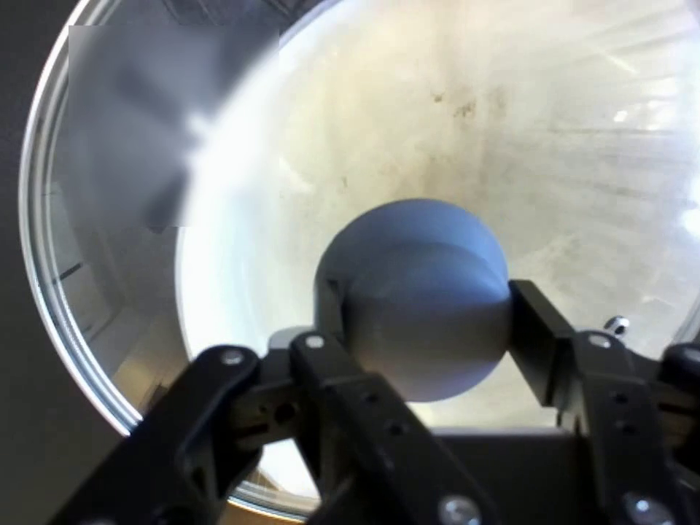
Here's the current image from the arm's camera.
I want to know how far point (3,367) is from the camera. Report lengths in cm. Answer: 32.8 cm
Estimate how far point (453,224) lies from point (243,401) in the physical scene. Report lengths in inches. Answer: 3.5 in
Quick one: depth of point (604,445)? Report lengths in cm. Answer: 8.5 cm
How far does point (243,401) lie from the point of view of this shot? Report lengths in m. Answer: 0.109 m
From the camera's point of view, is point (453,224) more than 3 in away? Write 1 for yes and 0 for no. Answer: 1
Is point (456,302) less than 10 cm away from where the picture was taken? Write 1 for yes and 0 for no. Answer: 0
